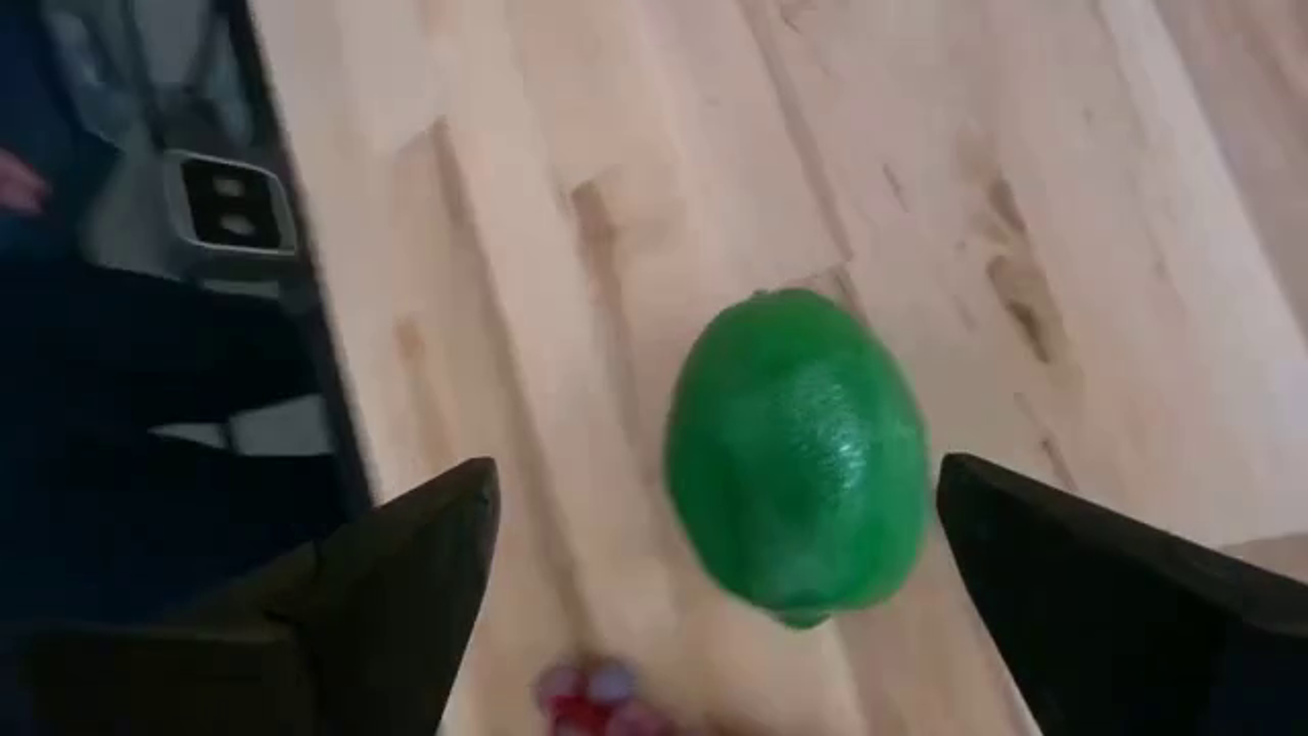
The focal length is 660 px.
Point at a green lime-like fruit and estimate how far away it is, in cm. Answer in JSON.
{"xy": [796, 458], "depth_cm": 14.6}
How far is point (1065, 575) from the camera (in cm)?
7.7
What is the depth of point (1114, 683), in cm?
7.1
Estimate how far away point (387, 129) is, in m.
0.28
